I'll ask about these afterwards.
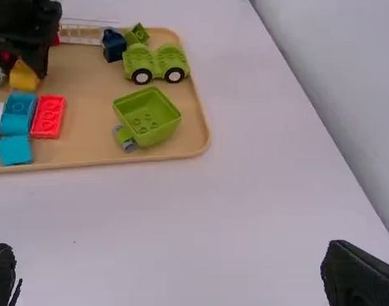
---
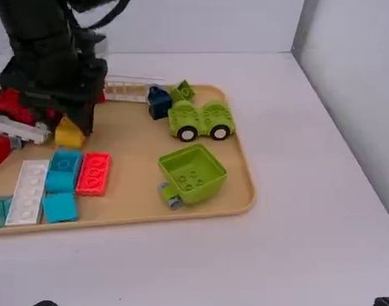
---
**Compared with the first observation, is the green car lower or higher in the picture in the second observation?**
Lower.

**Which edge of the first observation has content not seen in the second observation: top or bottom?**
Bottom.

